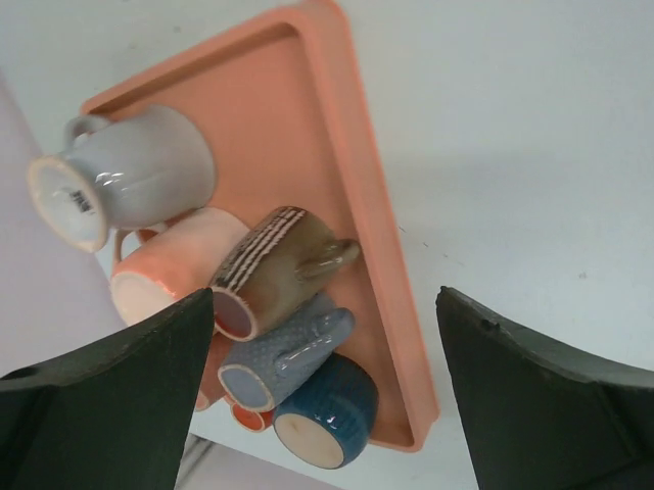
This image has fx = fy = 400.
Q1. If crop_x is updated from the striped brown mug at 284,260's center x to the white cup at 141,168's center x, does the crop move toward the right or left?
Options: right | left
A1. left

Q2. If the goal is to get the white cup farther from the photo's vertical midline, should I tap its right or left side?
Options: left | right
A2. right

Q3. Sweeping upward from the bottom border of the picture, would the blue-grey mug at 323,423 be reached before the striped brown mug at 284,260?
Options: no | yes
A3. yes

